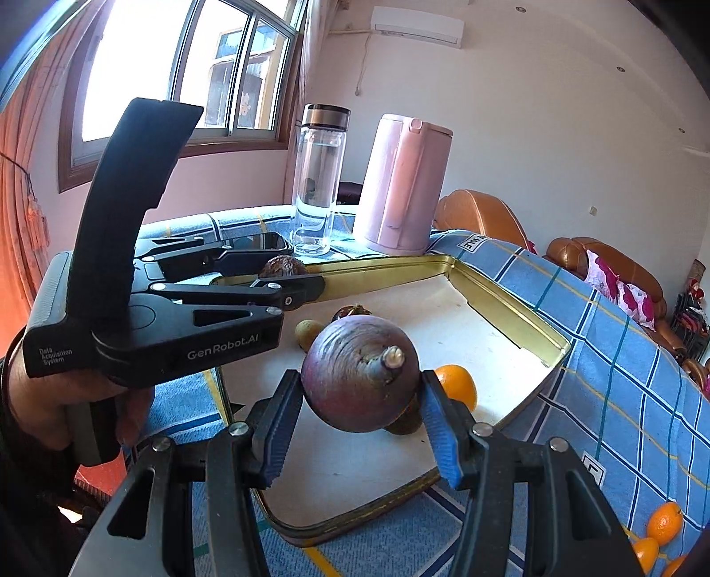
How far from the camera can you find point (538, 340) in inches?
9.47

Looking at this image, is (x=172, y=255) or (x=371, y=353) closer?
(x=371, y=353)

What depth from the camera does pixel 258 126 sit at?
1.70 meters

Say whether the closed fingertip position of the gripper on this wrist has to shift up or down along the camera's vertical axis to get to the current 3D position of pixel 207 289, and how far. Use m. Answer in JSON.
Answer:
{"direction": "up", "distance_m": 0.044}

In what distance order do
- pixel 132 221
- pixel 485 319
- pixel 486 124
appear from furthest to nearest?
pixel 486 124 > pixel 485 319 > pixel 132 221

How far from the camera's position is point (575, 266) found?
1.81 metres

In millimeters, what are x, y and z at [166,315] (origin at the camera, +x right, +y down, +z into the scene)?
(-74, 4, 86)

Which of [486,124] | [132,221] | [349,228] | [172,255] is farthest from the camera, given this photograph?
[486,124]

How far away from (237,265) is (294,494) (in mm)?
149

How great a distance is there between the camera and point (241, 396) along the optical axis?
0.537ft

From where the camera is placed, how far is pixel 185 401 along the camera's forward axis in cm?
15.2

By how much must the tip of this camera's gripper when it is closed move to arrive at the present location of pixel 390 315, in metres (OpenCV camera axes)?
(0.032, -0.026, 0.147)

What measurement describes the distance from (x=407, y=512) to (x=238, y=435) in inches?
4.50

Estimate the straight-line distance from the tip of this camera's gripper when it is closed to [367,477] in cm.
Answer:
6.2

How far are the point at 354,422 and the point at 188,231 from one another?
392 millimetres

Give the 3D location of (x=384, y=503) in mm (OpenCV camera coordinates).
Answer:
(11, 83, 91)

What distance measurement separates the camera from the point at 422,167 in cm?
34.5

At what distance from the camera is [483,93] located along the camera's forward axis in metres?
1.65

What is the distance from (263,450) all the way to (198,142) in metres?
1.56

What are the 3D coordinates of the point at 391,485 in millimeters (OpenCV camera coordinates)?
(19, 102, 130)

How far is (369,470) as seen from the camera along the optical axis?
0.450 ft

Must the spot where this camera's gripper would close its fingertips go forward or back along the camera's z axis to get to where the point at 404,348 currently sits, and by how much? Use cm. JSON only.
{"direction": "back", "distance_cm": 2.3}

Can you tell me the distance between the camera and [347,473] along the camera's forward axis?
0.13m

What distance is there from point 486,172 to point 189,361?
2589 millimetres

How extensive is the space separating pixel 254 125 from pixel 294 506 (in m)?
2.28

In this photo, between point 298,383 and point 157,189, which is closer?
point 157,189

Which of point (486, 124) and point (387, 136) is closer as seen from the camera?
point (387, 136)
